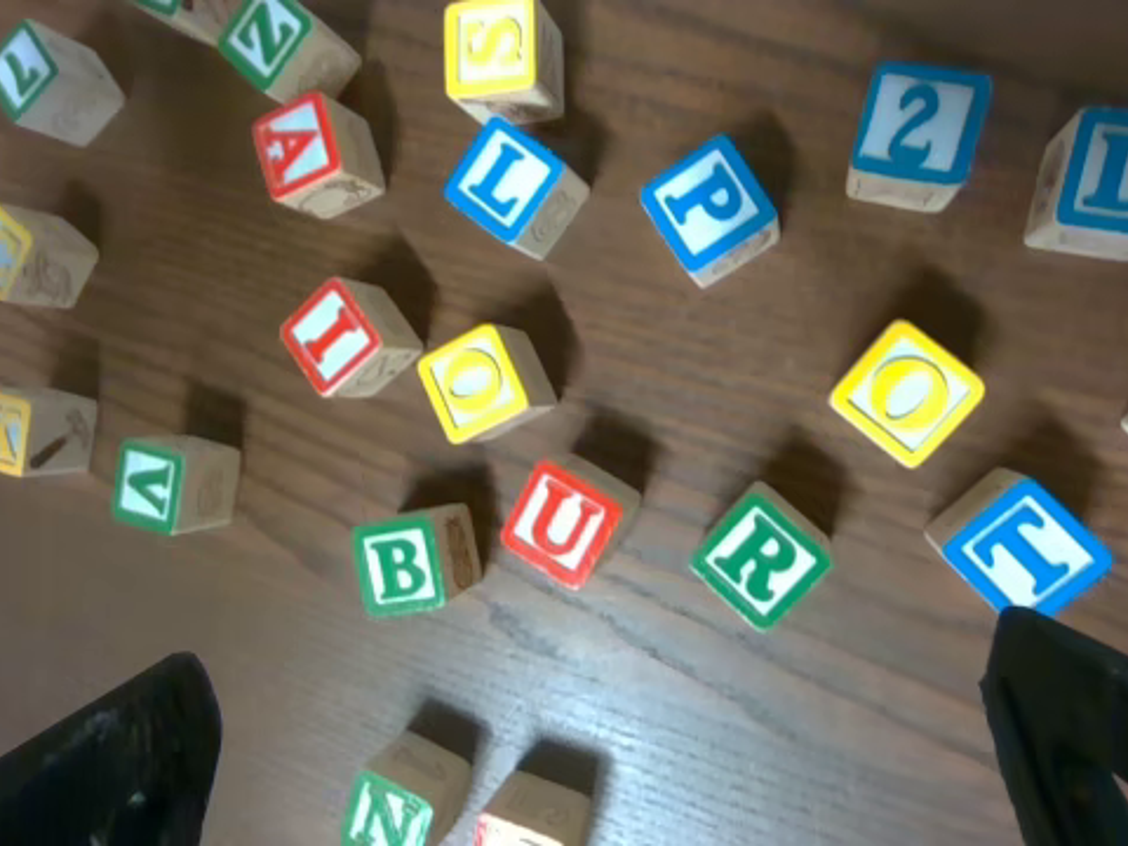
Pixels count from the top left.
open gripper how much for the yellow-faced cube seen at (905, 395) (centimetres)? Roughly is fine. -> ~3 centimetres.
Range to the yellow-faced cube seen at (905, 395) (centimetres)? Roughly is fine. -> ~20 centimetres.
